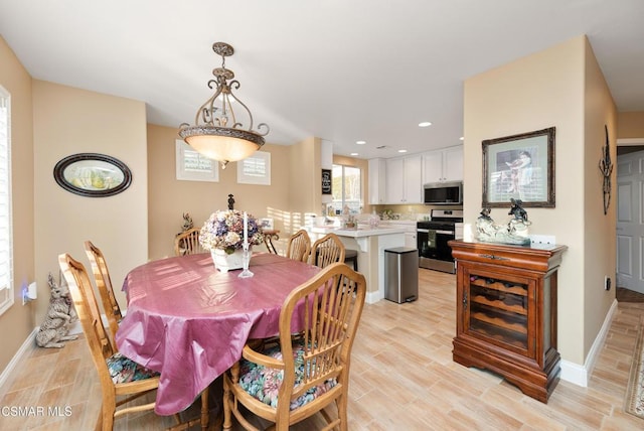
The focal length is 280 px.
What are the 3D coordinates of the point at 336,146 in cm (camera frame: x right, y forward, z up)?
(28, 534, 133)

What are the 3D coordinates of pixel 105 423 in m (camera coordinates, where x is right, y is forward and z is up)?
(-0.99, 1.26, -0.95)

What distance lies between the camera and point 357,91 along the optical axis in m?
2.87

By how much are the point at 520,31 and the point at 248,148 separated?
2.10m

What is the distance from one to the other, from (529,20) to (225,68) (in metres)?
2.22

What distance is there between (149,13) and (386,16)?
1499mm

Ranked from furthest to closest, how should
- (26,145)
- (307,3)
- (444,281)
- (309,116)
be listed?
(444,281), (309,116), (26,145), (307,3)

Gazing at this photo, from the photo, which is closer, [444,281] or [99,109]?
[99,109]

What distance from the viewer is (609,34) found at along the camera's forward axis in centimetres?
194

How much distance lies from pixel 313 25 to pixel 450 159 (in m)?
4.49

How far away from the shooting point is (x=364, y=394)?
6.15 ft

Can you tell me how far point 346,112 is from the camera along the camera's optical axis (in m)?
3.46

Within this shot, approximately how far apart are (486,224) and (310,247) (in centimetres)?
152

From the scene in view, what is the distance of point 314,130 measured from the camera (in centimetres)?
427

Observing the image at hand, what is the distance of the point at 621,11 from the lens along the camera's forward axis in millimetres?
1726

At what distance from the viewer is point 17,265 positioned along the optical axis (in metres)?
2.25

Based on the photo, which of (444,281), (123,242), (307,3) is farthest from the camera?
(444,281)

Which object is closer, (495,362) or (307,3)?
(307,3)

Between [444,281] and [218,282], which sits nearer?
[218,282]

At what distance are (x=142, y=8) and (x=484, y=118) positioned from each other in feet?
8.73

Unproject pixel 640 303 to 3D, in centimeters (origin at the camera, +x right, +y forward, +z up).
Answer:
(402, 349, -111)

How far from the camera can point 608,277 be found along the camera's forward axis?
2.80 meters

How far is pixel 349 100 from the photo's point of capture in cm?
310
